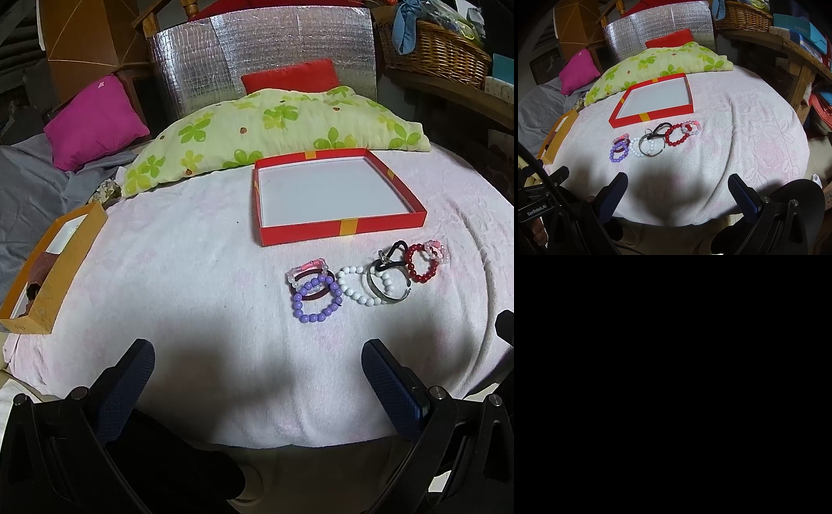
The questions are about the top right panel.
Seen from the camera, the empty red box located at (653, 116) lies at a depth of 12.8 in.
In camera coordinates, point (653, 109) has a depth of 14.4 in.
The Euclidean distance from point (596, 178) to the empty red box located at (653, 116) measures 9.2 in.
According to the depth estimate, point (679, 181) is 8.8 in from the camera.
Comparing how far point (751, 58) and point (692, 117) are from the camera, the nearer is point (692, 117).
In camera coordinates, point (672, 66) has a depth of 20.1 in.
